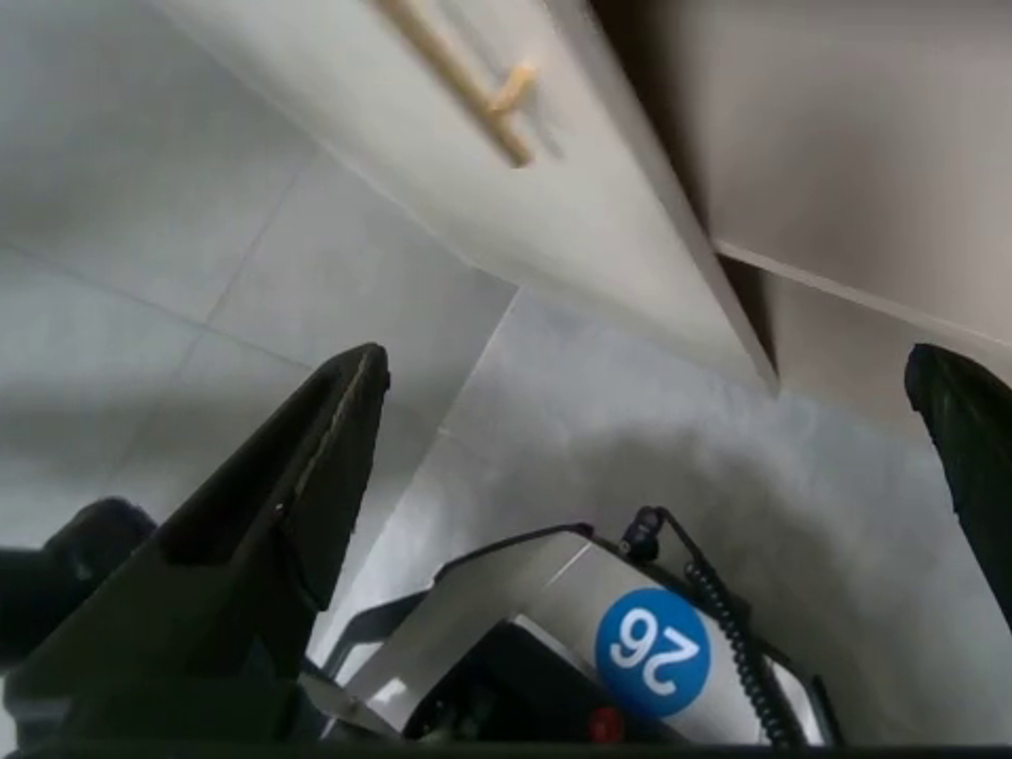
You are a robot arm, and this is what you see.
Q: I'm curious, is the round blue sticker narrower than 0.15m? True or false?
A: true
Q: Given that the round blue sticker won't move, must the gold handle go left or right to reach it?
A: right
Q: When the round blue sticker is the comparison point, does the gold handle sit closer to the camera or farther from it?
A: closer
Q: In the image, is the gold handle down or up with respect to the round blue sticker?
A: up
